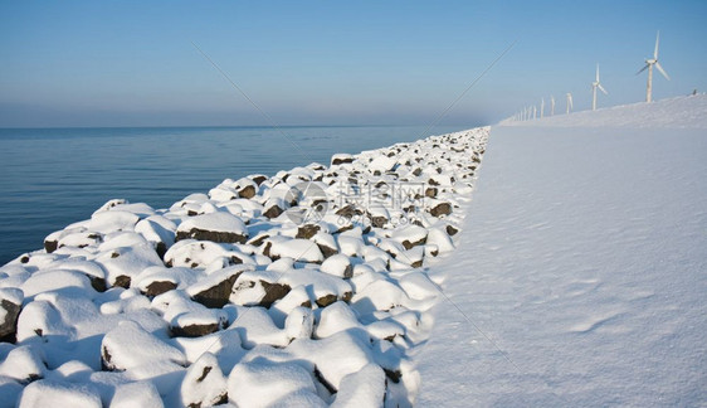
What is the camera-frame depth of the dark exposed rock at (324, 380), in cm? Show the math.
Edge pixels: (313, 368), (335, 394)
Actual size across the line of sight ≈ 21.7 cm
Size in the image = √((335 − 313)² + (394 − 368)²) = 34 px
Focal length ≈ 390 px
Depth = focal length × actual size ÷ size in the image = 390 × 21.7 ÷ 34 = 248.9 cm
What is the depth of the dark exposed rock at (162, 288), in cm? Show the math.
Edge pixels: (145, 294), (176, 283)
Actual size across the line of sight ≈ 32.4 cm
Size in the image = √((176 − 145)² + (294 − 283)²) = 33 px
Depth = focal length × actual size ÷ size in the image = 390 × 32.4 ÷ 33 = 382.9 cm
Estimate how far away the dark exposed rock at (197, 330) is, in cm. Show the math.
Edge pixels: (169, 332), (219, 329)
Actual size across the line of sight ≈ 39.9 cm
Size in the image = √((219 − 169)² + (332 − 329)²) = 50 px
Depth = focal length × actual size ÷ size in the image = 390 × 39.9 ÷ 50 = 311.2 cm
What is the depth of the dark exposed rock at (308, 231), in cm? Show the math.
Edge pixels: (297, 229), (320, 229)
Actual size across the line of sight ≈ 32.6 cm
Size in the image = 320 − 297 = 23 px
Depth = focal length × actual size ÷ size in the image = 390 × 32.6 ÷ 23 = 552.8 cm
